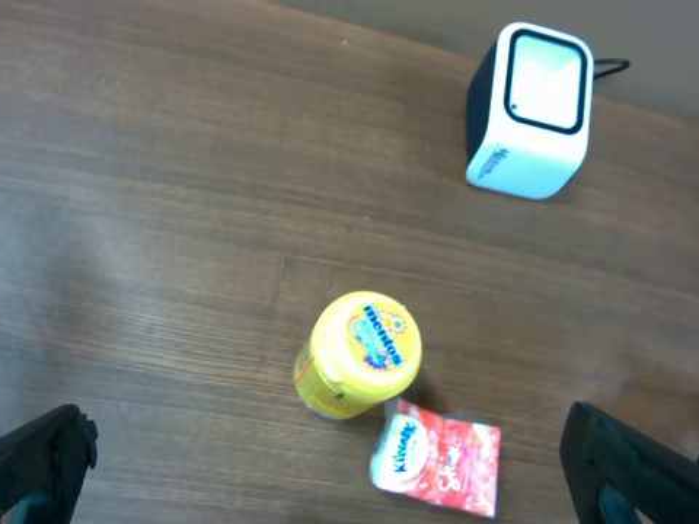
Query: Give the depth of the spot at (101,22) relative to the camera.
Result: 408 millimetres
Query: Give the depth of the spot at (293,338) relative to the camera.
Result: 325 millimetres
Query: Give the depth of the spot at (77,248) relative to the camera.
Result: 314 millimetres
